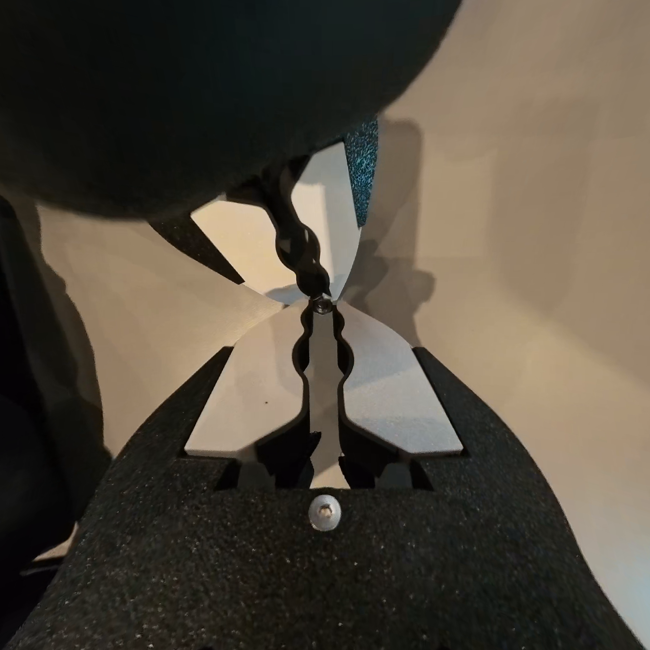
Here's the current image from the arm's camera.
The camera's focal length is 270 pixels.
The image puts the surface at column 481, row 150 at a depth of 17.0 cm.
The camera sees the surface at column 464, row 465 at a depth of 6.0 cm.
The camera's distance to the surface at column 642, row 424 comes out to 19.8 cm.
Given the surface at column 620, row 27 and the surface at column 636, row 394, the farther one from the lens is the surface at column 636, row 394.
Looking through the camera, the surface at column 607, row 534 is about 21.1 cm away.
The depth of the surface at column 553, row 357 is 19.0 cm.
